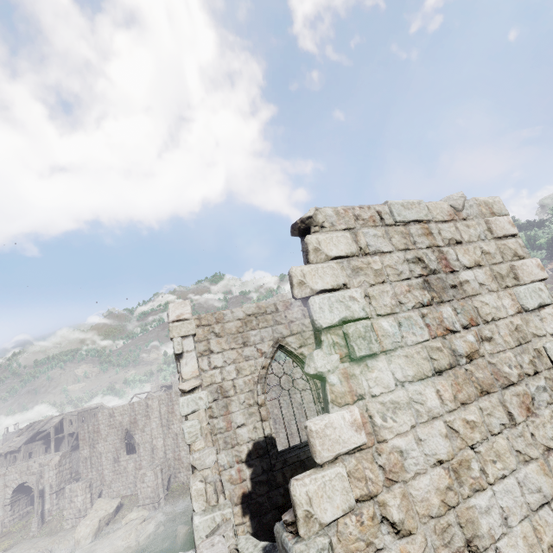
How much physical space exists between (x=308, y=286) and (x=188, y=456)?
3609 centimetres

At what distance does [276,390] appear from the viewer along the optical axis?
31.0m

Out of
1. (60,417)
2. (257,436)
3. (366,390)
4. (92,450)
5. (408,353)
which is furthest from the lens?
(60,417)

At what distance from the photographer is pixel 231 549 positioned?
359cm

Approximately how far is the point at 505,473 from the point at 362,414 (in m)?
1.93

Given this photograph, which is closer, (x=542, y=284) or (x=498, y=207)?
(x=542, y=284)

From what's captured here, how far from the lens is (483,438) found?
3285 mm

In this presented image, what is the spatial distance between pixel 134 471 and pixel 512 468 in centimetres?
4013

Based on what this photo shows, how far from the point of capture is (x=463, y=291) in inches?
159

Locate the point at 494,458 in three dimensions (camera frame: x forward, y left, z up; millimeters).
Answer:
(3238, -2555, -2130)

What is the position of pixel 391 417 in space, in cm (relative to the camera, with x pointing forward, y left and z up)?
(304, -127, -155)

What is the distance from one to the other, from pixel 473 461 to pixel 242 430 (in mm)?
5802

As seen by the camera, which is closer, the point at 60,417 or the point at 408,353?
the point at 408,353

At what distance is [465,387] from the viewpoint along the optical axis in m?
3.46

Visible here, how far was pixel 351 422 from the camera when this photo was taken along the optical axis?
2.84 metres

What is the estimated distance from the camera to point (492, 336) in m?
3.90

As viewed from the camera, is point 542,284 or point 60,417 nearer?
point 542,284

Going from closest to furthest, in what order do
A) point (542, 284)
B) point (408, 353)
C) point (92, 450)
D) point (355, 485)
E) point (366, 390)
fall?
1. point (355, 485)
2. point (366, 390)
3. point (408, 353)
4. point (542, 284)
5. point (92, 450)

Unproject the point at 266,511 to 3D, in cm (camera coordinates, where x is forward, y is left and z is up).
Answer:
(705, 25, -599)

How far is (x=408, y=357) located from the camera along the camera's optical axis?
3.37 metres

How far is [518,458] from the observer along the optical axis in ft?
10.9

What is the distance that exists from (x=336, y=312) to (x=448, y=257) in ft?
7.42

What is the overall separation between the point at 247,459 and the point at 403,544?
5.59 meters
